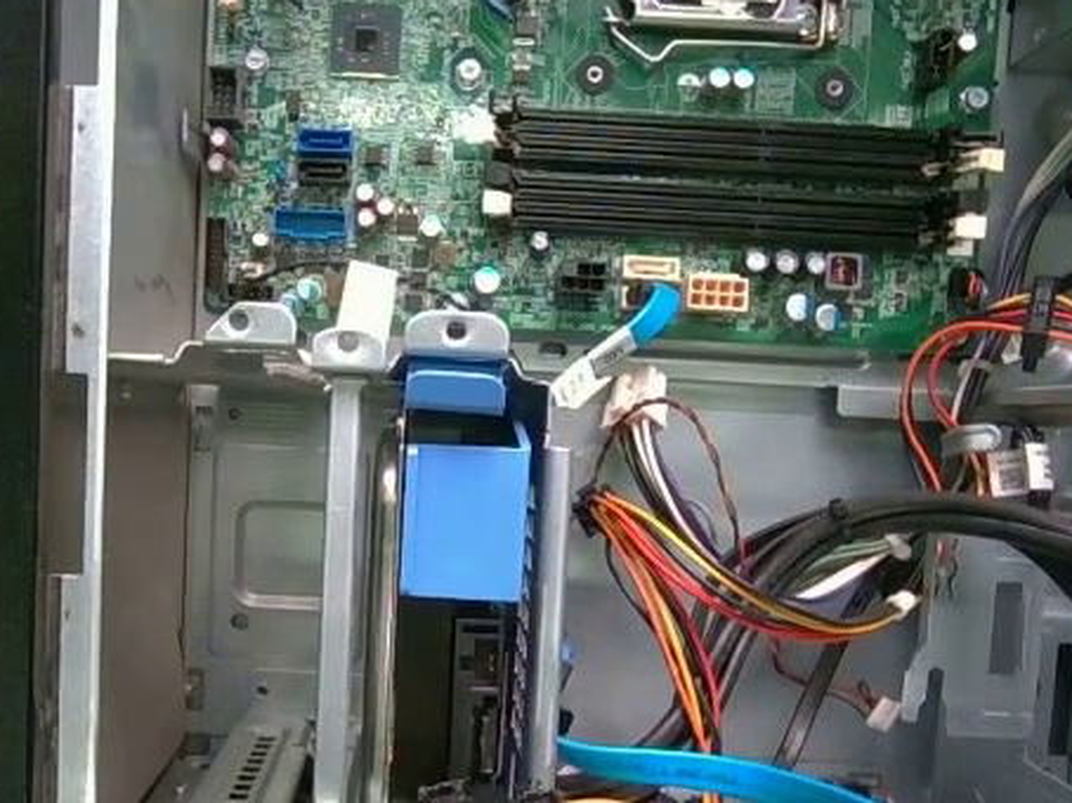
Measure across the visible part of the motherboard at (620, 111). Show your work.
True span ≈ 24.5 cm
Edges: (203, 97), (991, 125)
Apparent span = sqrt((991 - 203)^2 + (125 - 97)^2) = 788 px
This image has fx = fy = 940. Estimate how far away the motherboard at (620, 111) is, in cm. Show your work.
Distance = focal length * true span / apparent span = 940 * 24.5 / 788 = 29.2 cm
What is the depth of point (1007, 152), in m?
0.298
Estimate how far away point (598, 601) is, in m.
0.311
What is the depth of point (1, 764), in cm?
14.5
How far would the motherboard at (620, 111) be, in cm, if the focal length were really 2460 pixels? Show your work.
Distance = focal length * true span / apparent span = 2460 * 24.5 / 788 = 76.5 cm
